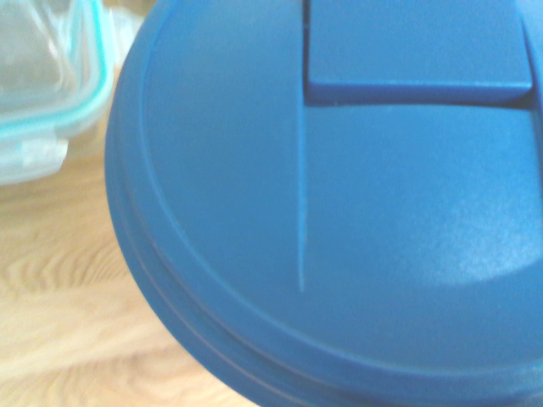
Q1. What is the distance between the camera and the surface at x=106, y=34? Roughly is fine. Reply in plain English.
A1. The camera is 34 cm from the surface at x=106, y=34.

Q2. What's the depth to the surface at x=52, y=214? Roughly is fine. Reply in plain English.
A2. Maybe 36 cm.

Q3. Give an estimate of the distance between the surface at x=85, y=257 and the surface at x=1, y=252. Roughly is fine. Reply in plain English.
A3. approx 5 cm

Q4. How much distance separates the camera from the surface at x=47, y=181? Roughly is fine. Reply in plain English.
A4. I'd estimate 37 cm.

